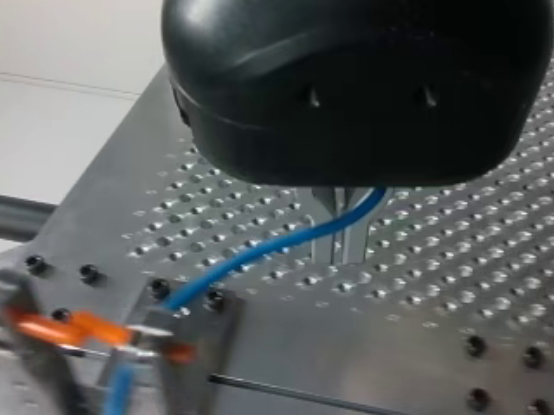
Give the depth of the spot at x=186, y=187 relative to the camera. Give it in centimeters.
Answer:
Approx. 35.3 centimeters
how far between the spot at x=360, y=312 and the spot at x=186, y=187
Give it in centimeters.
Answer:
Approx. 14.4 centimeters
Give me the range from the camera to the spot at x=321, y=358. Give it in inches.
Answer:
Approx. 10.4 inches
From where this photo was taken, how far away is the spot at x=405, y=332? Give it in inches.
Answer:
Approx. 11.0 inches
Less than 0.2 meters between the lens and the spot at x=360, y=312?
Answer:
No
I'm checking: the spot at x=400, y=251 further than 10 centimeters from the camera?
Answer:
Yes
